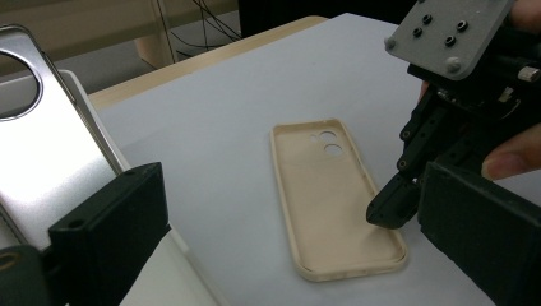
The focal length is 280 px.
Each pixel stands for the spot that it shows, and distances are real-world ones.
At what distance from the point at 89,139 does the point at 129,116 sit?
0.128 metres

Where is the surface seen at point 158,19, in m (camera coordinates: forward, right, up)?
(1.530, -0.620, 0.744)

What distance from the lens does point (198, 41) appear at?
2140 mm

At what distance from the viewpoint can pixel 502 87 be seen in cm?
14.7

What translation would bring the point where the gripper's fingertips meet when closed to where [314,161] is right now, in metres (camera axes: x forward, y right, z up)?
(0.163, 0.034, 0.000)

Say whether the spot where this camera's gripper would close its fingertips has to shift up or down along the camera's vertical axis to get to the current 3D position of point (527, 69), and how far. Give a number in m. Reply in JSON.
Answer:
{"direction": "up", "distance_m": 0.047}

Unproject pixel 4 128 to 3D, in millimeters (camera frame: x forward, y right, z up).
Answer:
(208, -201, 19)

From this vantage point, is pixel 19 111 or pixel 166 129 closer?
pixel 19 111

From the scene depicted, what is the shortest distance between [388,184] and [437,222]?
0.400ft

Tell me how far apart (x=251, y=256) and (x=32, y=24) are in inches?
62.12

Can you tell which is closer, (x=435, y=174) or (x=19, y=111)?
(x=435, y=174)

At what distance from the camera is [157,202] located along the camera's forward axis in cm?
8.6

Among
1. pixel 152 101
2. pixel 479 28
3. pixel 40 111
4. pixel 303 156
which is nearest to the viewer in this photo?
pixel 479 28

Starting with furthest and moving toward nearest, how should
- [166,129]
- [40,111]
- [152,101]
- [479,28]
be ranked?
[152,101], [166,129], [40,111], [479,28]

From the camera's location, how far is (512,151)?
14.1 cm

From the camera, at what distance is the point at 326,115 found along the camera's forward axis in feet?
1.100

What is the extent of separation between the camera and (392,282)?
18.9 cm

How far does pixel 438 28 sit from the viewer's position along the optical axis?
140mm

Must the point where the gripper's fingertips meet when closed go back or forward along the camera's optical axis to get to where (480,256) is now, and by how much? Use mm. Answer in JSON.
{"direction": "back", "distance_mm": 44}

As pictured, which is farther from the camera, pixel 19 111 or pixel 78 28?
pixel 78 28

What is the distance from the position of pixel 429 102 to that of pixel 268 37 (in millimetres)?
452

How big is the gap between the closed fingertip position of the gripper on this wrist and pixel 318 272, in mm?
112

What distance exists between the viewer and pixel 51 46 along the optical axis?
1289 mm

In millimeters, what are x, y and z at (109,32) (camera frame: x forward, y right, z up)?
(1412, -829, 622)

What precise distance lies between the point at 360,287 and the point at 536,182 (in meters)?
0.200

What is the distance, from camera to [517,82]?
0.448 ft

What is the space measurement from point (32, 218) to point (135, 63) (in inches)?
83.04
